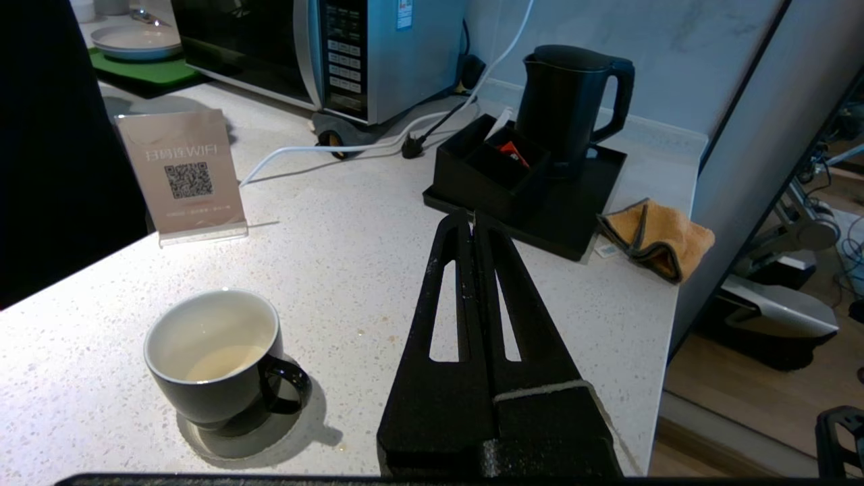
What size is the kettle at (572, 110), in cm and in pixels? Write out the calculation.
Actual size ≈ 19.3 cm
Edges: (564, 176), (581, 49)
Size in the image = √((581 − 564)² + (176 − 49)²) = 128 px
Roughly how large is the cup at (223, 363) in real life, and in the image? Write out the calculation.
Actual size ≈ 11.2 cm
Edges: (191, 297), (255, 427)
Size in the image = √((255 − 191)² + (427 − 297)²) = 145 px
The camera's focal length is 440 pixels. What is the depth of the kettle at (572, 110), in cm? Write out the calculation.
Depth = focal length × actual size / size in the image = 440 × 19.3 / 128 = 66.3 cm
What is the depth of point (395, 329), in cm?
45.4
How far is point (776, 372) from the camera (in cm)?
153.5
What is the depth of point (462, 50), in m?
0.950
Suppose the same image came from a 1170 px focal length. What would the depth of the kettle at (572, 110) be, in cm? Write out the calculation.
Depth = focal length × actual size / size in the image = 1170 × 19.3 / 128 = 176.4 cm
